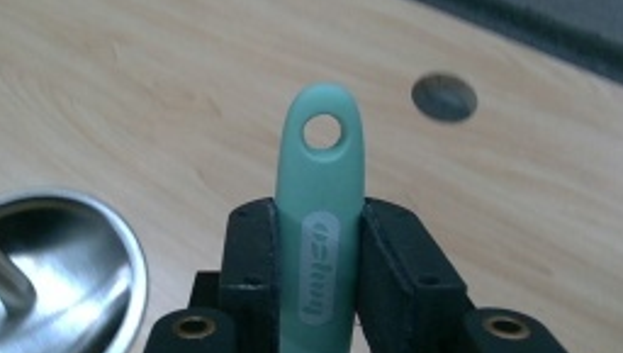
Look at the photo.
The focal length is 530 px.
Figure out whether the spot at pixel x=47, y=149 or the spatula @ x=315, y=283 is nearer the camera.

The spatula @ x=315, y=283

Quick one: depth of the spot at pixel x=327, y=256? Roughly is fine.

Roughly 100 mm

As seen in the photo, which lies farther from the camera: the spot at pixel x=215, y=10 or the spot at pixel x=441, y=242?

The spot at pixel x=215, y=10

